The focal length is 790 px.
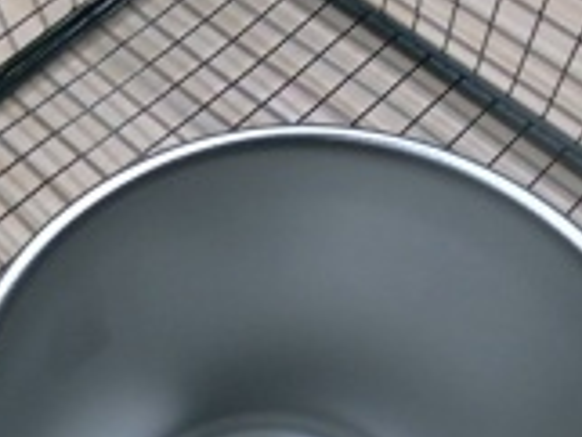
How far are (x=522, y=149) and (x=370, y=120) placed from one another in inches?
1.82

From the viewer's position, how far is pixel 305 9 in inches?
10.61

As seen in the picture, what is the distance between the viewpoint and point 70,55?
25.9 cm

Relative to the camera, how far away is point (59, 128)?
0.798ft

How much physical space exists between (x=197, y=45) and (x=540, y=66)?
0.110 metres

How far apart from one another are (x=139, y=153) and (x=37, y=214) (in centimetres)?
3.6

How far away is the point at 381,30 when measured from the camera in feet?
0.863

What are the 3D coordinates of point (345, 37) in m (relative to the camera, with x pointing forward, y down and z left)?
(0.263, -0.059, -0.017)

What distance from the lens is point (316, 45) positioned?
0.261 meters

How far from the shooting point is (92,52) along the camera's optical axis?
26.0 cm

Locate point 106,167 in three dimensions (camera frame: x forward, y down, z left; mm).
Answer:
(238, -15, 56)

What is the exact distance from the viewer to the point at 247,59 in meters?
0.259

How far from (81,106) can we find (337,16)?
9.0 cm

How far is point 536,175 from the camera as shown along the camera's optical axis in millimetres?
236

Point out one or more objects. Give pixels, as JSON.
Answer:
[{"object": "shiny steel cup", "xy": [337, 435]}]
